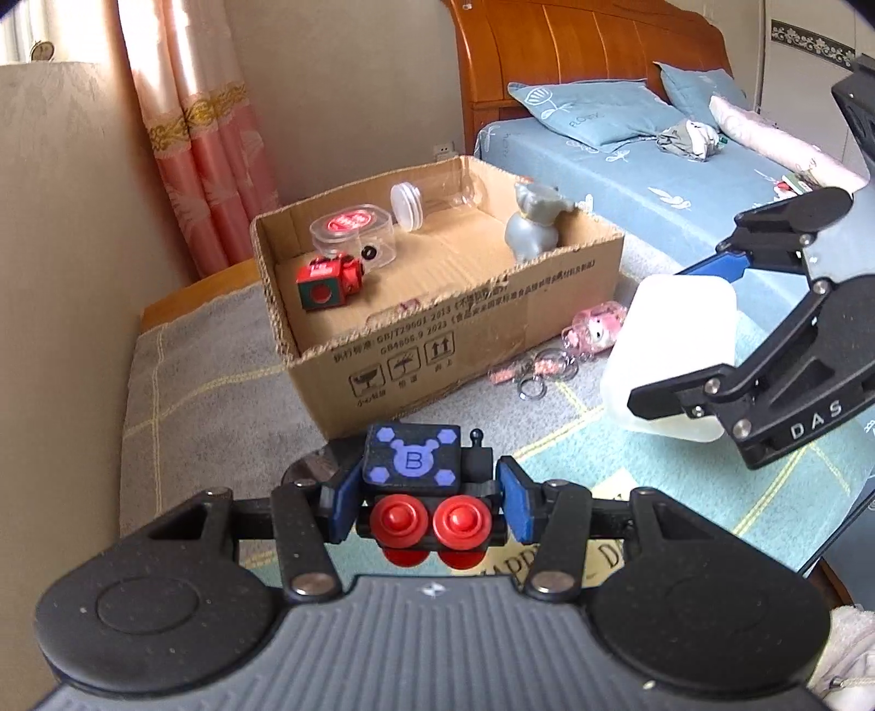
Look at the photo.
What is the depth value of the red toy located at (326,280)?
1: 61.2 centimetres
2: 15.7 centimetres
3: 30.9 centimetres

3

Let me know whether the red toy located at (326,280) exceeds 2.3 centimetres in width.
1: Yes
2: No

1

Give the 3D distance separating the red toy located at (326,280) and the cardboard box located at (484,307).
1: 6.9 centimetres
2: 26.8 centimetres
3: 13.6 centimetres

3

